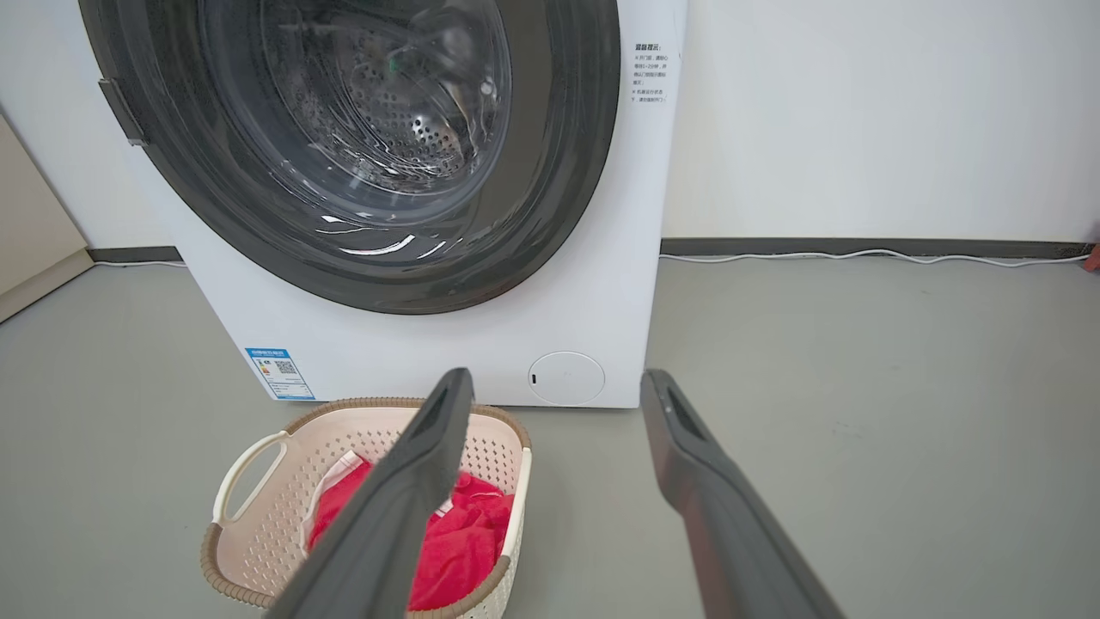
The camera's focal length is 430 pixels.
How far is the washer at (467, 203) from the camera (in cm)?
49.1
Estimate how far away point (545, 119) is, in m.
0.38
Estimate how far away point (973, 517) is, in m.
0.45
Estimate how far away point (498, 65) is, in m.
0.37
